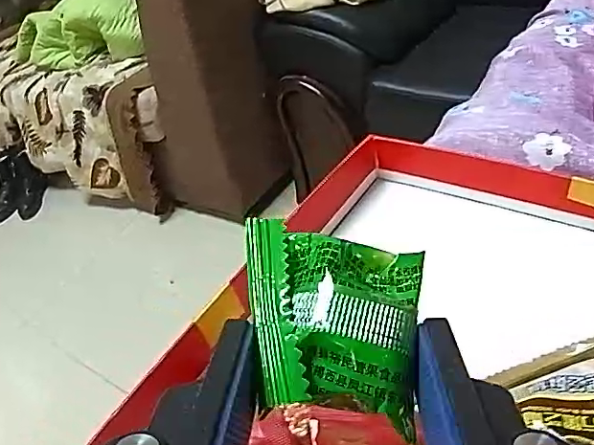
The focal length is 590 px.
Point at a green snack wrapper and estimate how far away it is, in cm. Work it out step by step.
Position in the image: (333, 308)
Opposite edges: (255, 326), (414, 335)
Size in the image = sqrt((414 - 255)**2 + (335 - 326)**2) = 159 px
Physical size ~ 3.1 cm
Distance from the camera = focal length * physical size / size in the image = 590 * 3.1 / 159 = 11.5 cm
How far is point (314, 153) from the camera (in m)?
1.476
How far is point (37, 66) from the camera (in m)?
1.778
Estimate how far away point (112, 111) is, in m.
1.501
